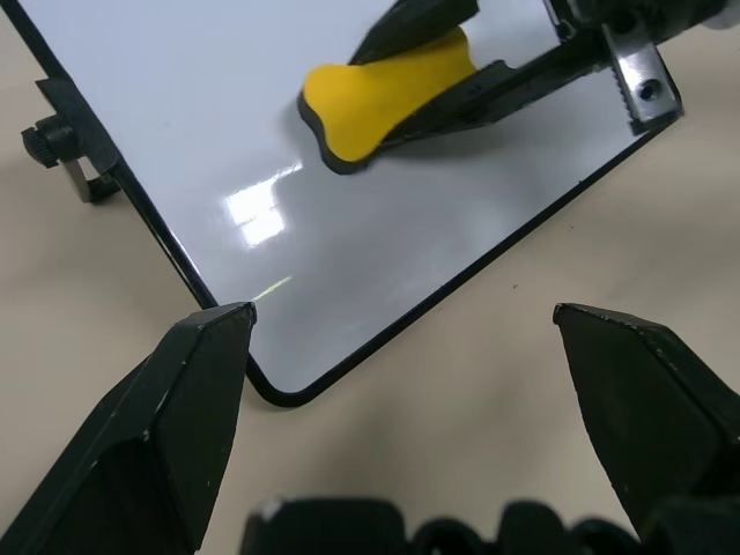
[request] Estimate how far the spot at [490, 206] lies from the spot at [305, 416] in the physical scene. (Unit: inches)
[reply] 4.5 in
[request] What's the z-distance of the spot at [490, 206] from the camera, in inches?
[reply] 7.8 in
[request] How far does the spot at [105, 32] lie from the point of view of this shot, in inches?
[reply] 5.8 in
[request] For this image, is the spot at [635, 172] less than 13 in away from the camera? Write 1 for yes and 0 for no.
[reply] 1
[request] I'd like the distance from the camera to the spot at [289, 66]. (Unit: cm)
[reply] 17.0 cm
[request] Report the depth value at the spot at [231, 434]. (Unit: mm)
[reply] 89 mm
